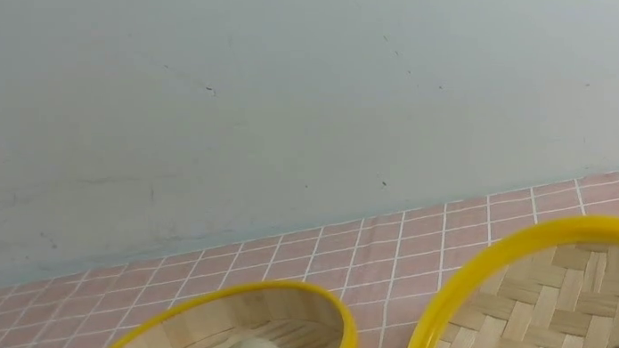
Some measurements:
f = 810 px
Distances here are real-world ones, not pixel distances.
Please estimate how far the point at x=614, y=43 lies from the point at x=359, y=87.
Just about 0.26 m.

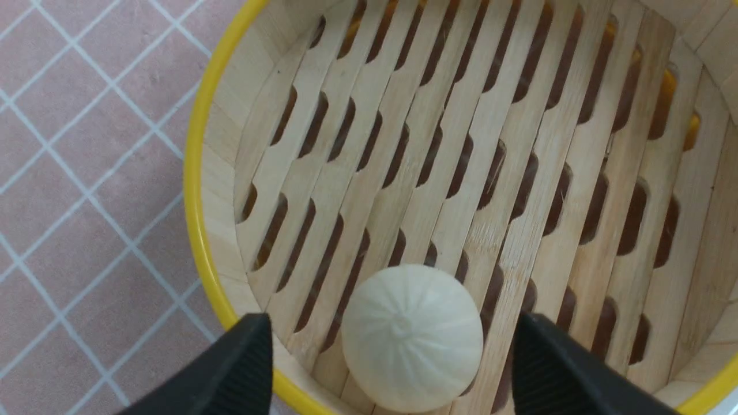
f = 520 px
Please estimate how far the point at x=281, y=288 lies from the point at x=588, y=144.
Just about 0.15 m.

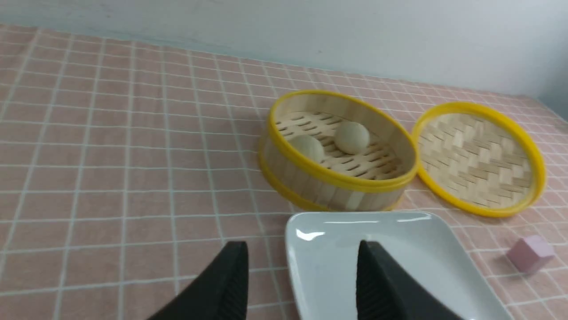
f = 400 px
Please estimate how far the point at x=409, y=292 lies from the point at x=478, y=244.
Just about 0.53 m.

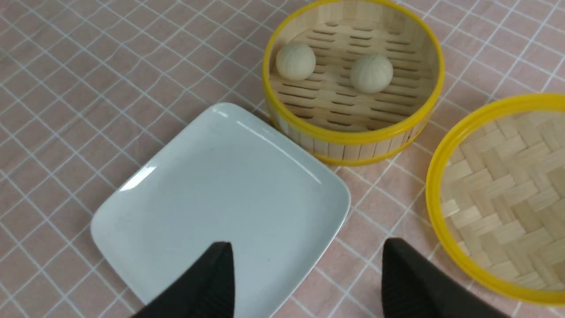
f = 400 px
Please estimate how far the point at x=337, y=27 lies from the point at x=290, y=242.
Just about 0.32 m.

